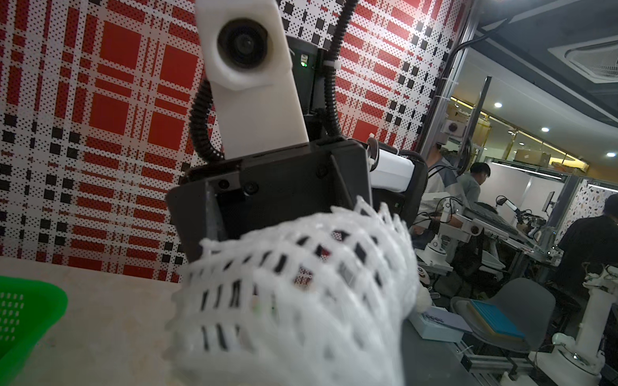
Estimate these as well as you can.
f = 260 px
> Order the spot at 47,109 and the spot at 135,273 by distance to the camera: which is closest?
spot at 47,109
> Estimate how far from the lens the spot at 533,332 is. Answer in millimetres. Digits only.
1162
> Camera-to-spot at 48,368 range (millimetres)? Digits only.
446
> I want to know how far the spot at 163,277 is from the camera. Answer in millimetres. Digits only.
747
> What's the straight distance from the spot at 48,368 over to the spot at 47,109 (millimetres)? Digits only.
472
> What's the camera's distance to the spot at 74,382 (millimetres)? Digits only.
437
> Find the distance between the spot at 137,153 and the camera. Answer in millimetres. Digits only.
657
